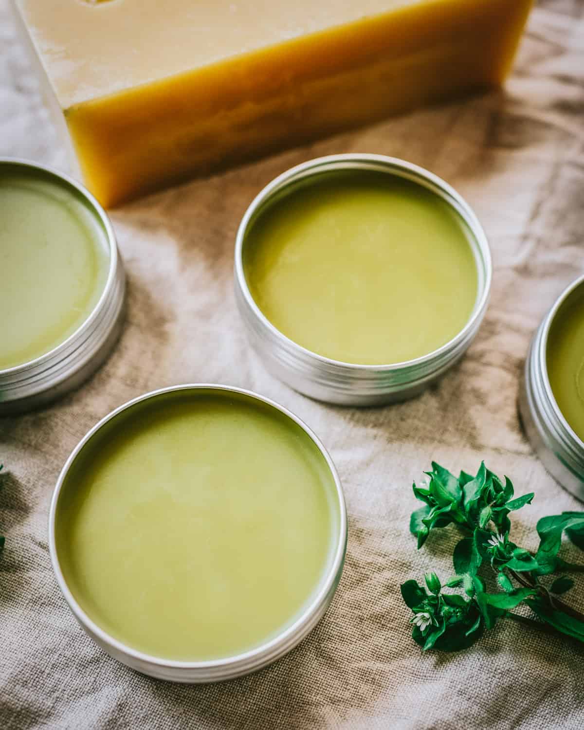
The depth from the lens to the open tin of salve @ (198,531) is 257 millimetres.
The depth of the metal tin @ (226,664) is 236 millimetres.
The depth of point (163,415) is 268 millimetres.
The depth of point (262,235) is 290 millimetres.
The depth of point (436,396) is 289 millimetres.
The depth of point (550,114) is 328 millimetres.
